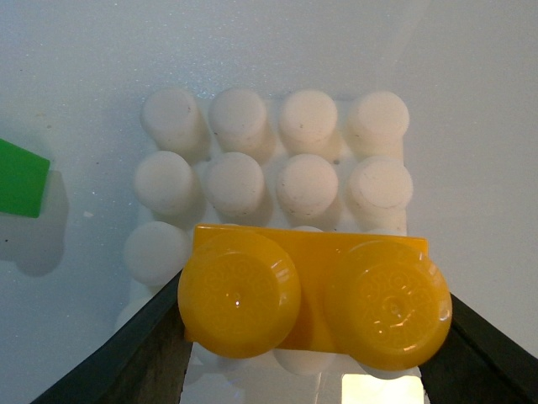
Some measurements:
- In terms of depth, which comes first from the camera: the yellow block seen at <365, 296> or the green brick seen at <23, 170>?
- The yellow block is the nearer one.
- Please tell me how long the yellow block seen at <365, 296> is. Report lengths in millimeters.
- My estimate is 57 mm.
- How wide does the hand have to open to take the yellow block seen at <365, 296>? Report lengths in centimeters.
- Around 2.8 cm, I'd say.
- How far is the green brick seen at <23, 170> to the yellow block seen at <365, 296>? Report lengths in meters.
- About 0.162 m.
